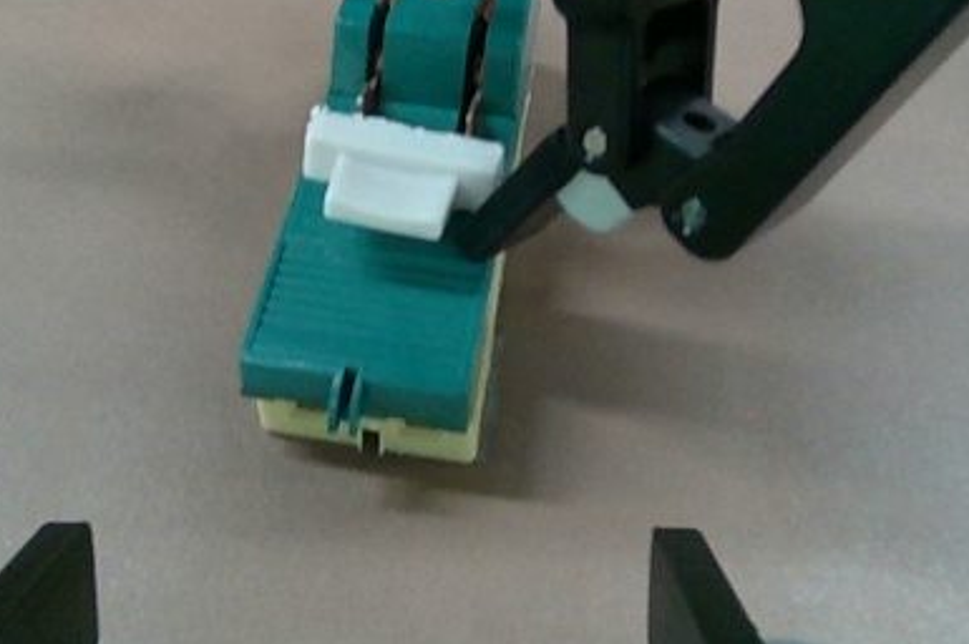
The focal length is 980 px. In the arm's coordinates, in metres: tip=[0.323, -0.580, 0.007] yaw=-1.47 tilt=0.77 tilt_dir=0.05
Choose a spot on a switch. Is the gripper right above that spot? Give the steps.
Switch: at (376, 310)
Going straight down, the gripper lands at: (373, 610)
Error right in the picture ≈ 0.000 m
Error up in the picture ≈ 0.044 m
Picture right, in the arm's axes = (cos(yaw), sin(yaw)) = (cos(-1.47), sin(-1.47)) = (0.101, -0.995)
Picture up, in the arm's axes = (-sin(yaw), cos(yaw)) = (0.995, 0.101)
Move = error right * picture right + error up * picture up = 0.000 * (0.101, -0.995) + 0.044 * (0.995, 0.101) = (0.044, 0.004) m
New position = tip + move = (0.323, -0.580) + (0.044, 0.004) = (0.367, -0.576) m
Length of the move = sqrt(0.044^2 + 0.004^2) = 0.044 m
Lined up (within 0.02 m)? 0.044 >= 0.02, so no
